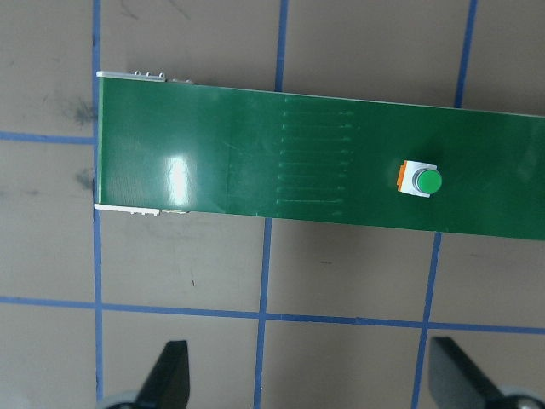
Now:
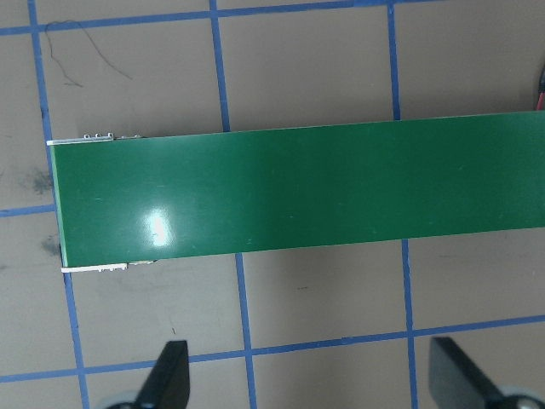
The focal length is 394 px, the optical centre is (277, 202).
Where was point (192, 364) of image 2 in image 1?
[205, 317]
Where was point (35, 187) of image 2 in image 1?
[76, 117]
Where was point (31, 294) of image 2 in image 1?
[59, 223]
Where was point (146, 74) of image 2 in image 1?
[204, 17]
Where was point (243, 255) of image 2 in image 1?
[273, 220]
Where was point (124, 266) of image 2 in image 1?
[157, 212]
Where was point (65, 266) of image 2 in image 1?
[98, 202]
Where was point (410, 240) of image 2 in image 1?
[443, 234]
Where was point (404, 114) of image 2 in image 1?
[466, 103]
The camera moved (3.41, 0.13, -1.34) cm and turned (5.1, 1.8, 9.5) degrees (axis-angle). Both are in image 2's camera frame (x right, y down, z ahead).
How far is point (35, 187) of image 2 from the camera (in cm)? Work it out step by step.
Match in image 1: (76, 117)
Lens distortion: small
Without the rotation = (76, 117) rotated by (-5.1, -1.8, -9.5) degrees = (54, 187)
Shift in x = 54 - 35 = 19 px
Pixels from centre = 54 - 277 = -223 px
Depth = (focal length * move right - pixels from centre * move ahead) / shift = (394 * 3.41 - (-223) * (-1.34)) / 19 = (1343.54 - 298.82) / 19 = 1044.72 / 19 = 55.0 cm
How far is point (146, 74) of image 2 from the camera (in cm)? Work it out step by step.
Match in image 1: (204, 17)
Lens distortion: small
Without the rotation = (204, 17) rotated by (-5.1, -1.8, -9.5) degrees = (168, 72)
Shift in x = 168 - 146 = 22 px
Pixels from centre = 168 - 277 = -109 px
Depth = (focal length * move right - pixels from centre * move ahead) / shift = (394 * 3.41 - (-109) * (-1.34)) / 22 = (1343.54 - 146.06) / 22 = 1197.48 / 22 = 54.4 cm
